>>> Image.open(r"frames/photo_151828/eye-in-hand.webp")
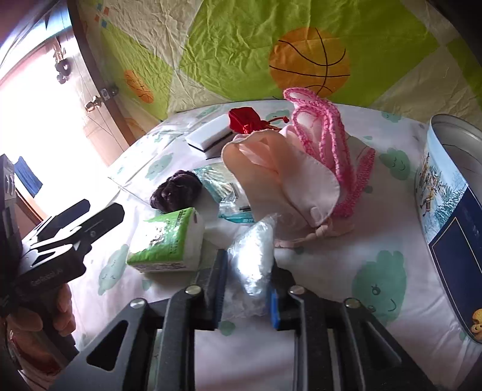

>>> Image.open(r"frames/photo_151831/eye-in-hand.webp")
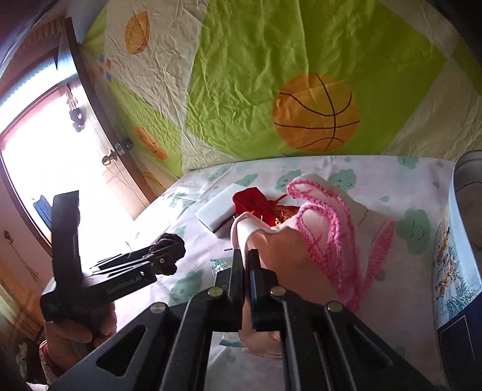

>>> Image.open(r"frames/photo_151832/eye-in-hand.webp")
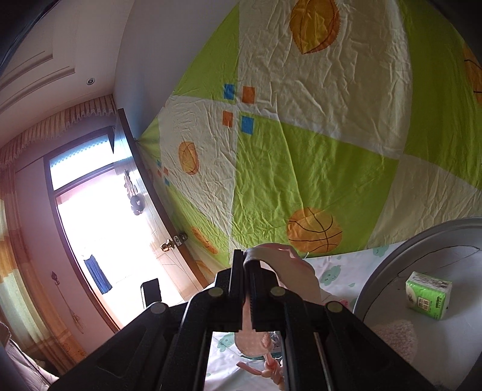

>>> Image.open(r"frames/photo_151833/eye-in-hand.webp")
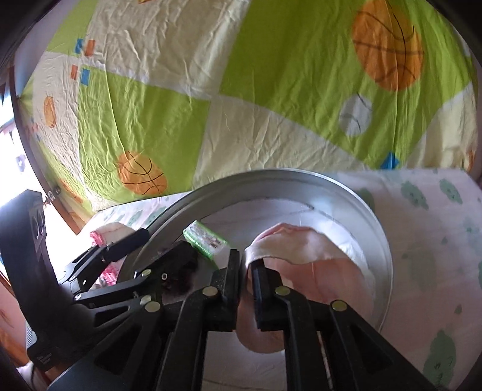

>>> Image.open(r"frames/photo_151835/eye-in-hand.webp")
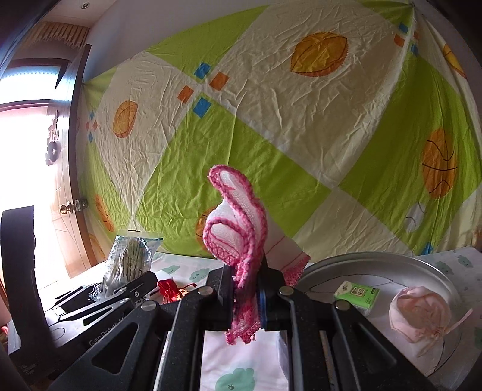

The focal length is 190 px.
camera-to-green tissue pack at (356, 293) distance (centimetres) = 22.3
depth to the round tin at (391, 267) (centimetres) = 24.5
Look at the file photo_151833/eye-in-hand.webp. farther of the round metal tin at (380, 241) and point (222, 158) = point (222, 158)
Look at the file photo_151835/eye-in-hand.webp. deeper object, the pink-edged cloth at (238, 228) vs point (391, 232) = point (391, 232)
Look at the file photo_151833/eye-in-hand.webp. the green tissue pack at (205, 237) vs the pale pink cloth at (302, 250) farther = green tissue pack
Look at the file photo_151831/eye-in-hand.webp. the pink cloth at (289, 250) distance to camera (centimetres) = 11.8
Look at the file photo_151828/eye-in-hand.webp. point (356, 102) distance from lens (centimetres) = 25.6
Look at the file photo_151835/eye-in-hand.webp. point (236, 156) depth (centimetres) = 37.0
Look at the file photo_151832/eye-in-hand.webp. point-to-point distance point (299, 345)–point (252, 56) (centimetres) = 45.7
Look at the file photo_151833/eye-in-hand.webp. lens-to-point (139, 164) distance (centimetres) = 36.3
